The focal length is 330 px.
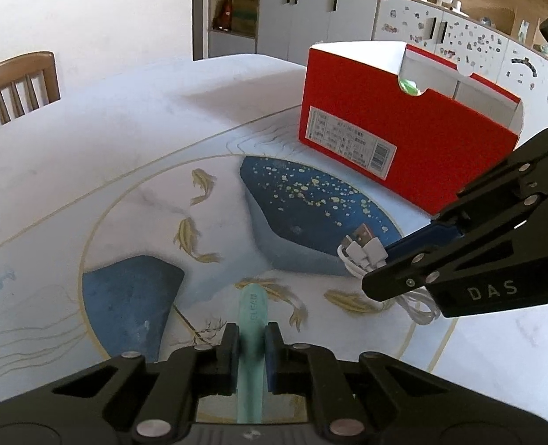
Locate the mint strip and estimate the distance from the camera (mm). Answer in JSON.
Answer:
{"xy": [251, 311], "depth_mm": 126}

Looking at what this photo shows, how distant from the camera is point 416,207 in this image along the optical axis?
294 mm

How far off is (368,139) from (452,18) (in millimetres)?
1807

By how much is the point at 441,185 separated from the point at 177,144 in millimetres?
264

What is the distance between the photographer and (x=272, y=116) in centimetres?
40.1

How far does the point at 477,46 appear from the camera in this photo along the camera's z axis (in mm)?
1375

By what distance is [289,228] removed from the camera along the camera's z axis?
0.250m

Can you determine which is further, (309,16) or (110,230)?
(309,16)

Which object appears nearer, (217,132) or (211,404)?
(211,404)

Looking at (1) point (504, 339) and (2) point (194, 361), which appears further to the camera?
(1) point (504, 339)

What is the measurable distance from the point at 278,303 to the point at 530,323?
0.711 ft

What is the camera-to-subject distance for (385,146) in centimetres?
28.9

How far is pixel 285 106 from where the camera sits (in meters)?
0.431

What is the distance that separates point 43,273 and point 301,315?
183mm

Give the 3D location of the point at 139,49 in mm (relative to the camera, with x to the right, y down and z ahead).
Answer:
(-493, -670, 1046)

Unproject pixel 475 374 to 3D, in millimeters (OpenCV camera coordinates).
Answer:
(136, 96, 170)

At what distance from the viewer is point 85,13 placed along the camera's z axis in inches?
31.64

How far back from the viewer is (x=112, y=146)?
32.2 cm
